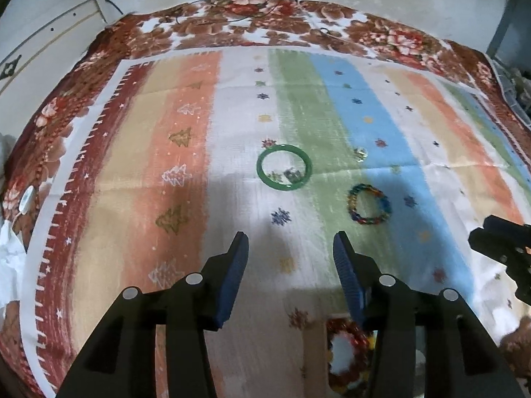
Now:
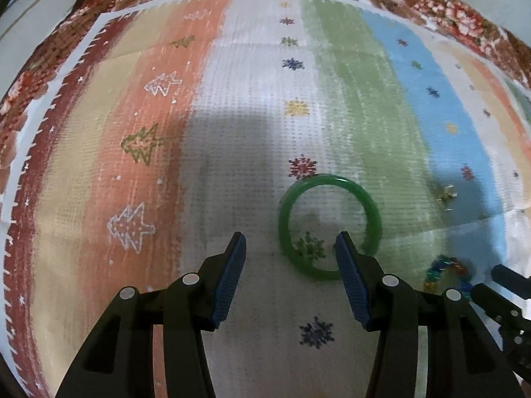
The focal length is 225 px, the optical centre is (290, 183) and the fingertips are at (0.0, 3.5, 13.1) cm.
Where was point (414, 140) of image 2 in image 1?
[337, 128]
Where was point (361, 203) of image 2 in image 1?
[301, 157]
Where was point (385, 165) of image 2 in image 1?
[316, 141]
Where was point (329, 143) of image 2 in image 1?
[283, 133]
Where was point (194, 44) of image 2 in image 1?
[203, 87]
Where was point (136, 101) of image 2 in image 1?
[174, 117]
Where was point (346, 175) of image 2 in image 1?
[291, 145]
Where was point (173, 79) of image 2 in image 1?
[195, 106]
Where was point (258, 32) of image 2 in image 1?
[242, 78]
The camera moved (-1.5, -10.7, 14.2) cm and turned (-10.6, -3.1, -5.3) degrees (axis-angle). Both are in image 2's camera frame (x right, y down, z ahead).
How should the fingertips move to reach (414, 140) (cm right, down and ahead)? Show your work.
Same point in image 1: (337, 128)
Lens distortion: significant, but it mostly cancels in the depth
Without the rotation = (337, 128) rotated by (10.6, 3.1, 5.3) degrees = (361, 86)
Shift in y = 86 - 140 = -54 px
Pixels from centre = 86 - 183 = -97 px
Depth = (focal length * move down - pixels from centre * move ahead) / shift = (225 * (-10.7) - (-97) * 14.2) / (-54) = (-2407.5 - (-1377.4)) / (-54) = -1030.1 / (-54) = 19.1 cm
Right of the camera ≈ 12.1 cm
Down from the camera ≈ -4.1 cm
Offset = (right, down, depth) - fingertips = (12.1, -4.1, 19.1) - (0.0, 3.5, 13.1) = (12.1, -7.6, 6.0) cm
Between the fingers? no
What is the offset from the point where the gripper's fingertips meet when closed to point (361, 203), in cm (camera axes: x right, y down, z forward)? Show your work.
Same point in image 1: (301, 157)
Lens distortion: small
Without the rotation = (301, 157) rotated by (10.6, 3.1, 5.3) degrees = (318, 115)
Shift in y = 115 - 203 = -88 px
Pixels from centre = 115 - 183 = -68 px
Depth = (focal length * move down - pixels from centre * move ahead) / shift = (225 * (-10.7) - (-68) * 14.2) / (-88) = (-2407.5 - (-965.6)) / (-88) = -1441.9 / (-88) = 16.4 cm
Right of the camera ≈ 5.4 cm
Down from the camera ≈ 1.5 cm
Offset = (right, down, depth) - fingertips = (5.4, 1.5, 16.4) - (0.0, 3.5, 13.1) = (5.4, -2.0, 3.3) cm
Between the fingers? no
